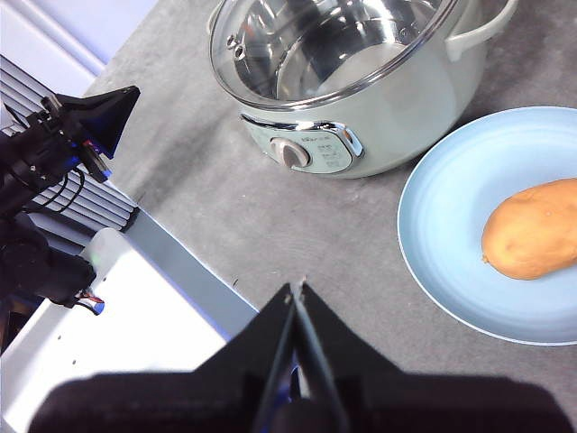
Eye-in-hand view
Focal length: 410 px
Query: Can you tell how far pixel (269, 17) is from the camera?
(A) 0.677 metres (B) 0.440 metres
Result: (B) 0.440 metres
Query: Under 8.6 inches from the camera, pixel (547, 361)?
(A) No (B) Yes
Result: (A) No
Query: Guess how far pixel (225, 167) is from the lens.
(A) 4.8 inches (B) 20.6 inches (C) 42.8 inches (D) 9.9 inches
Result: (B) 20.6 inches
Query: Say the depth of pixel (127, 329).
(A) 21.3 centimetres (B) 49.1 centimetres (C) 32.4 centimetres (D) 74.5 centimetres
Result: (B) 49.1 centimetres
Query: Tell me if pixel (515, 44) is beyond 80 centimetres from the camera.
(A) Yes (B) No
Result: (B) No
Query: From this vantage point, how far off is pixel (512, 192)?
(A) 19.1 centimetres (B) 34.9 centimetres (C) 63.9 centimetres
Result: (B) 34.9 centimetres
